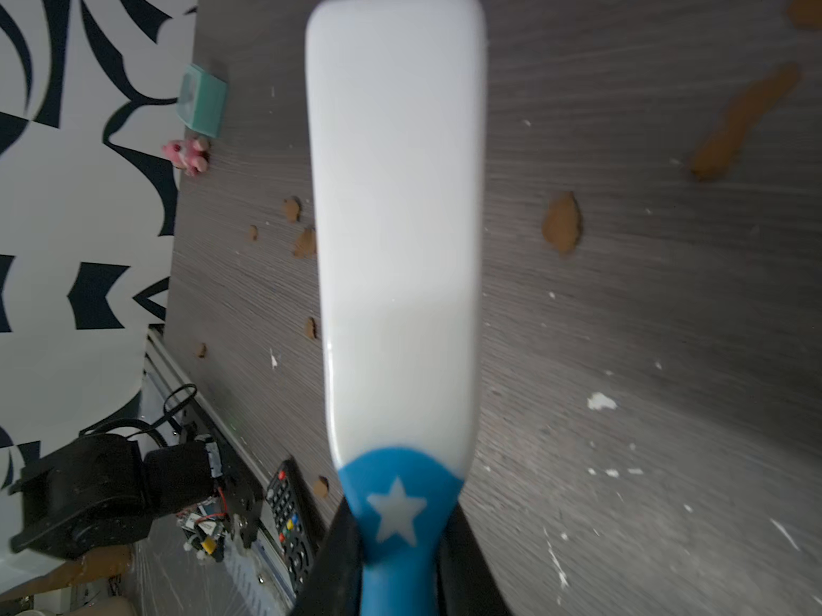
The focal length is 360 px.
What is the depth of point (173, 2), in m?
0.481
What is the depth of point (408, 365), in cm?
6.3
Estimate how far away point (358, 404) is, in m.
0.065
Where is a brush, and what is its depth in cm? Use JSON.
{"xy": [398, 227], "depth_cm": 6.0}
